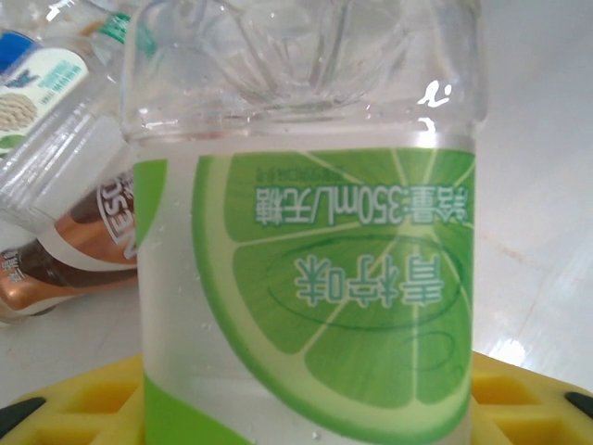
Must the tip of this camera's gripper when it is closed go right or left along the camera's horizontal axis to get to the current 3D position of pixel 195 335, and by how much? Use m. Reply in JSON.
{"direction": "left", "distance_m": 0.017}

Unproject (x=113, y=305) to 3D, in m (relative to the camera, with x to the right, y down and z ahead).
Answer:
(-0.101, 0.046, 0.200)

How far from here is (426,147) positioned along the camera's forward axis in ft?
0.176

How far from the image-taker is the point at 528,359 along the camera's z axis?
207 mm

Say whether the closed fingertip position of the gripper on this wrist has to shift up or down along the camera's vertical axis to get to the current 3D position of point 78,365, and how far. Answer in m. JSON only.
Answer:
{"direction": "down", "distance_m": 0.040}

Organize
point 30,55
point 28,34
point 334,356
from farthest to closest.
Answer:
point 28,34 > point 30,55 > point 334,356

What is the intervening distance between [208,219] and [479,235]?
0.221m

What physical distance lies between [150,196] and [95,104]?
6.63 inches

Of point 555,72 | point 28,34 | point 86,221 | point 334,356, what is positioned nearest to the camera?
point 334,356

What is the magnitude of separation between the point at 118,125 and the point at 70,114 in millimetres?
32

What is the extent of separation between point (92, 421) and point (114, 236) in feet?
0.380

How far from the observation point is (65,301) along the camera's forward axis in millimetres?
198

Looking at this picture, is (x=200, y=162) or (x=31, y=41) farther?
(x=31, y=41)

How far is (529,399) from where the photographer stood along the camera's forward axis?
2.42 inches

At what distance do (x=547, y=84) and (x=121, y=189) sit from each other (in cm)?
31.7

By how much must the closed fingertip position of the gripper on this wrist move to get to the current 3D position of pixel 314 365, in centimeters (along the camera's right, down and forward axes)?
(0.1, -1.4, -4.1)

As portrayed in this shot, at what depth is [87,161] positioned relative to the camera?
7.86 inches

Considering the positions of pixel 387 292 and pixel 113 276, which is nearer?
pixel 387 292

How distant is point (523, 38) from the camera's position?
0.303 metres

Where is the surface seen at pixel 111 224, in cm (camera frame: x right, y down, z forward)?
(-8.2, 0.1, 16.0)

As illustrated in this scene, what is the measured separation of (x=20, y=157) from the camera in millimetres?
170

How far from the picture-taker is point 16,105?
6.86 inches

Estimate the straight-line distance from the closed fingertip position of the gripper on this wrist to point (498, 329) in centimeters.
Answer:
16.9

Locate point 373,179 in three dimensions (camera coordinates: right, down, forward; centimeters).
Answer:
(1.1, -0.6, 5.4)

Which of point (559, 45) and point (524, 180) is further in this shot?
point (559, 45)

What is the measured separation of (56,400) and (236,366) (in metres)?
0.036

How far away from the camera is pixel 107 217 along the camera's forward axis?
0.160 meters
